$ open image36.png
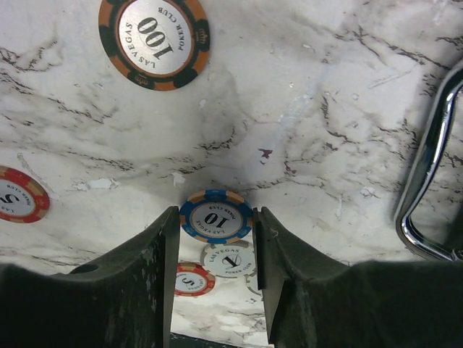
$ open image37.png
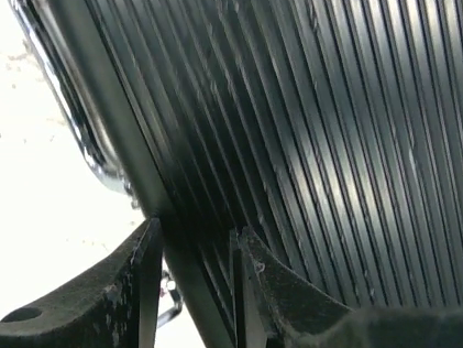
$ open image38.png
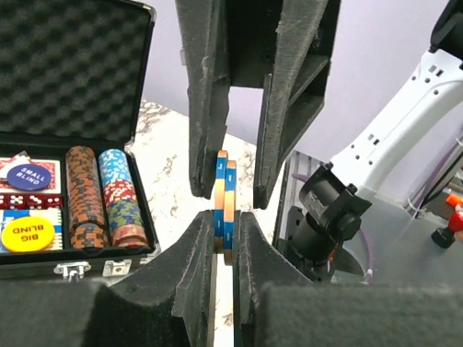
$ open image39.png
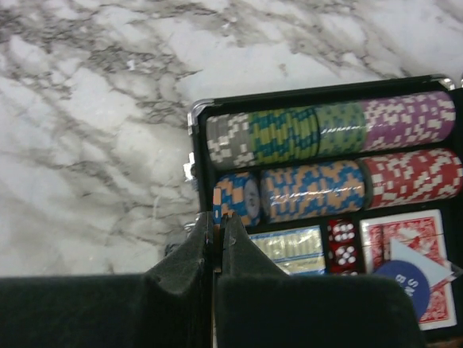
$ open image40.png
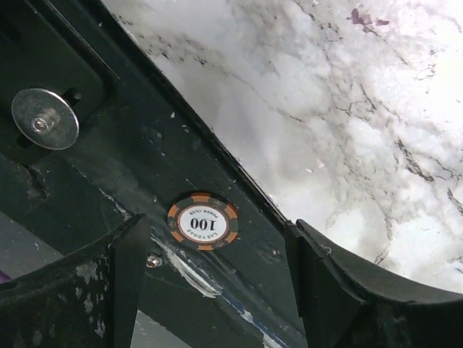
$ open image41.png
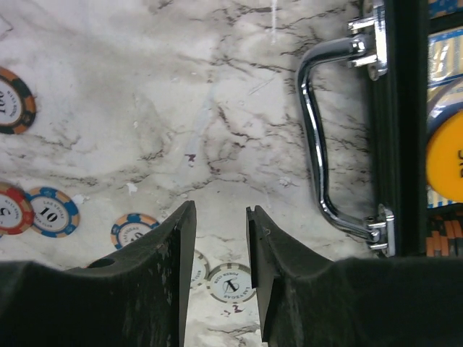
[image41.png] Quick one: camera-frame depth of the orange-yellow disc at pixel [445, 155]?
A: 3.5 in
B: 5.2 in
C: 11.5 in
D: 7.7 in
B
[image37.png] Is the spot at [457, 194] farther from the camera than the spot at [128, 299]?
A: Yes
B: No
A
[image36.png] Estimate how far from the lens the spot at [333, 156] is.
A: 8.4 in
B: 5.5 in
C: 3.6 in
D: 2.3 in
B
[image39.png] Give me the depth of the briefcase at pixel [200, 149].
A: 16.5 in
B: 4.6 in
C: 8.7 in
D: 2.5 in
C
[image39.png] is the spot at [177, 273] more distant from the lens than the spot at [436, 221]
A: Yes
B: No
B
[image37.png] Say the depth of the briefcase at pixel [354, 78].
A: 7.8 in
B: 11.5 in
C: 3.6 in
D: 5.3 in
D
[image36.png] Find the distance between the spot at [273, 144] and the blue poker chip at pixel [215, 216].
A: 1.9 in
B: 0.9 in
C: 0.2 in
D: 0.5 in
A
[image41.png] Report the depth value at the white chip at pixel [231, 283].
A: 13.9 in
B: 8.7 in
B
